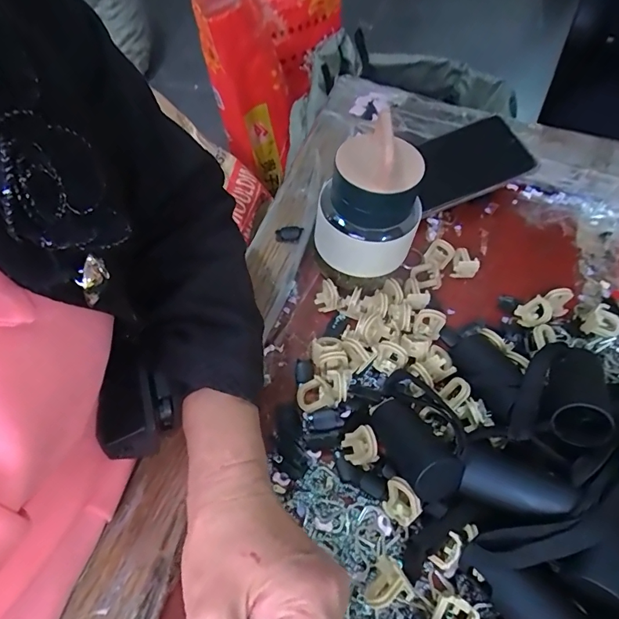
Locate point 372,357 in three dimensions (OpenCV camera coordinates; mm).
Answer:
(46, 35, 317)

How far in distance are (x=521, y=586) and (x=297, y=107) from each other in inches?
29.89

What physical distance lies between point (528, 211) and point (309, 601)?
1.316ft

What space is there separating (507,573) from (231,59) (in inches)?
32.75

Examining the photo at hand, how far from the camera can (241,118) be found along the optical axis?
2.836 feet

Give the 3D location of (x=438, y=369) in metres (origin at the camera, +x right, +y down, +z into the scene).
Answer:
(0.093, 0.043, 0.316)

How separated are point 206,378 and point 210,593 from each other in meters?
0.097

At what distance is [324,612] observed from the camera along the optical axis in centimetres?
17.1

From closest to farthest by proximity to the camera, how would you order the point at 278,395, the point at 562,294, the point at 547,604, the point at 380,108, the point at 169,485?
the point at 547,604, the point at 169,485, the point at 278,395, the point at 562,294, the point at 380,108

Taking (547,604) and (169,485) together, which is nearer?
(547,604)

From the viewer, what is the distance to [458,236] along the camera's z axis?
41.5 cm

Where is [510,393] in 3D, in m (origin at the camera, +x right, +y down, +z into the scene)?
(0.129, 0.054, 0.282)

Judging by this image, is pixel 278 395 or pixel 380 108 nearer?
pixel 278 395

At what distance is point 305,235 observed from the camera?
0.378 meters

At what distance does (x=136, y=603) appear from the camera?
23.5 centimetres

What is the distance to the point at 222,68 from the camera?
0.794 metres

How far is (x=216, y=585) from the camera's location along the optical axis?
0.178m

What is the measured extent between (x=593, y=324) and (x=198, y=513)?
311 millimetres

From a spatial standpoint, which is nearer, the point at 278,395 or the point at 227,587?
the point at 227,587

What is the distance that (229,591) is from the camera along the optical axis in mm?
176

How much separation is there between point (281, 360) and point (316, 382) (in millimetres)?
36

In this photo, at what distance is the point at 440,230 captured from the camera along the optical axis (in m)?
0.416

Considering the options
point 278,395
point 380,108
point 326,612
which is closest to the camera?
point 326,612
